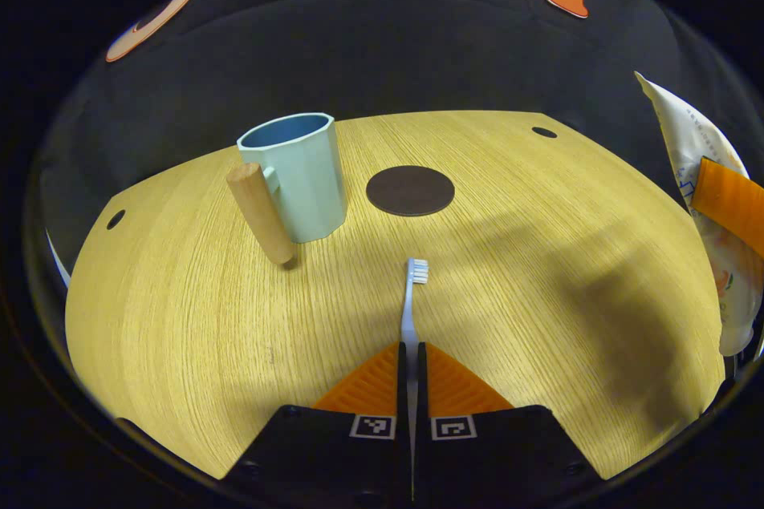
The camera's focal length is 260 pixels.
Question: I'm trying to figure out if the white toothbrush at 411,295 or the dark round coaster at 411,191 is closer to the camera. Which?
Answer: The white toothbrush.

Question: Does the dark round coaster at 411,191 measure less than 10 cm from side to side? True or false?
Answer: True.

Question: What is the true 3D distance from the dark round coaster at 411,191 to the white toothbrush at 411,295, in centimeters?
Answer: 10.6 cm.

